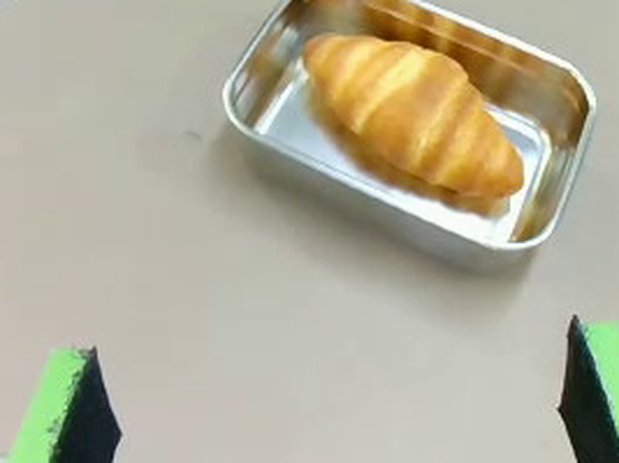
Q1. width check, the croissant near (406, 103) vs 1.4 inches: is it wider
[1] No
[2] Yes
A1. 2

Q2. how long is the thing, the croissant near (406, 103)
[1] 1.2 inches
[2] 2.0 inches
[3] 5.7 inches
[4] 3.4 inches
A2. 3

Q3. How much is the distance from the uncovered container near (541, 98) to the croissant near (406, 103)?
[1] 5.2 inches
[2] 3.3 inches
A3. 2

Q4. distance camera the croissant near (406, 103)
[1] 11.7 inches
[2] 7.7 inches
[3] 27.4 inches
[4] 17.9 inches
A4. 4

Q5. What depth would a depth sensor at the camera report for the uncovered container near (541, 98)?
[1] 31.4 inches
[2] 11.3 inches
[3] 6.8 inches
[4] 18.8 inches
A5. 4

